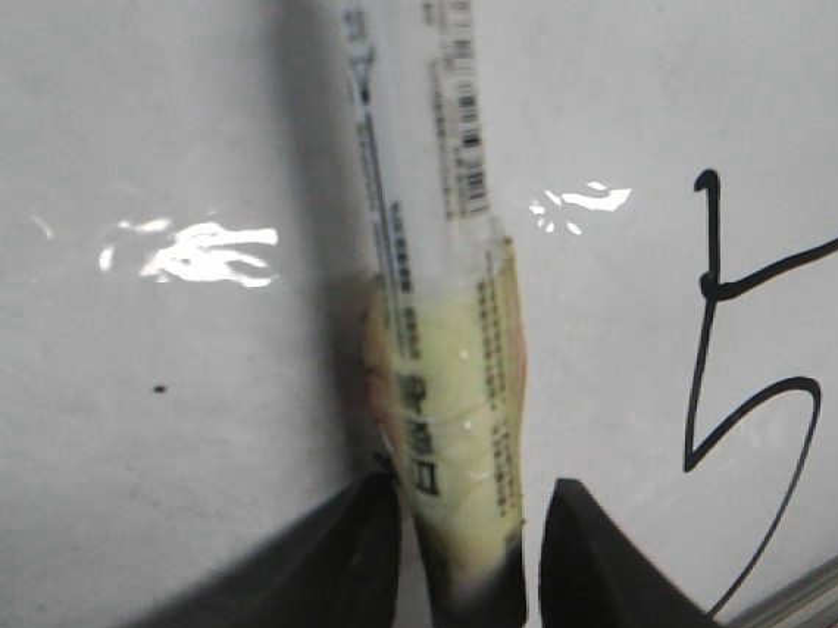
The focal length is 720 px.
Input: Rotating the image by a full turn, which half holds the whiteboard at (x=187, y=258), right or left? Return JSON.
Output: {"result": "left"}
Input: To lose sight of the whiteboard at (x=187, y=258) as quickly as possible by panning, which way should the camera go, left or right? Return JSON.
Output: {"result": "right"}
